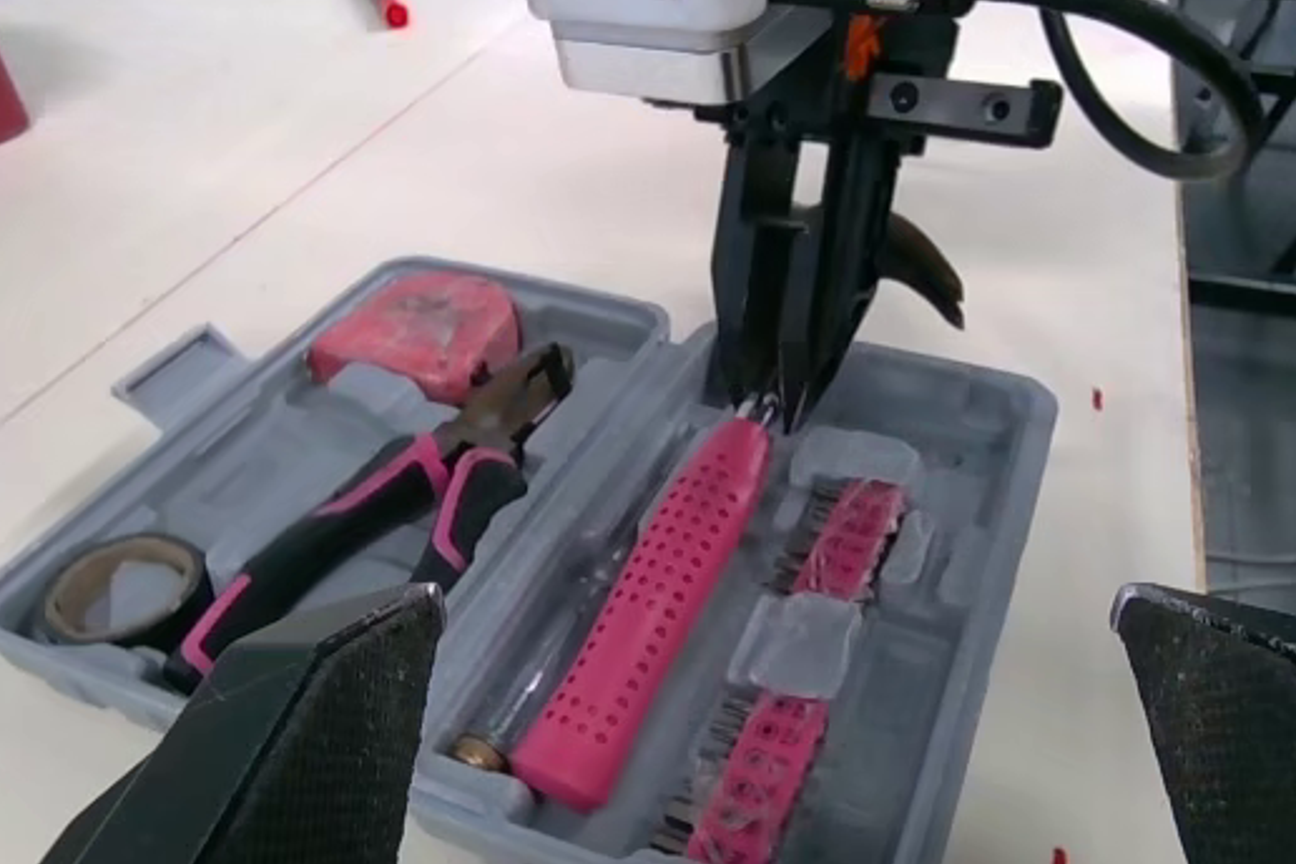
1. Let's figure out how wide the tape roll is. Give it in inches.
1.7
2. So how far away from us is the tape roll in this picture in inches?
10.1
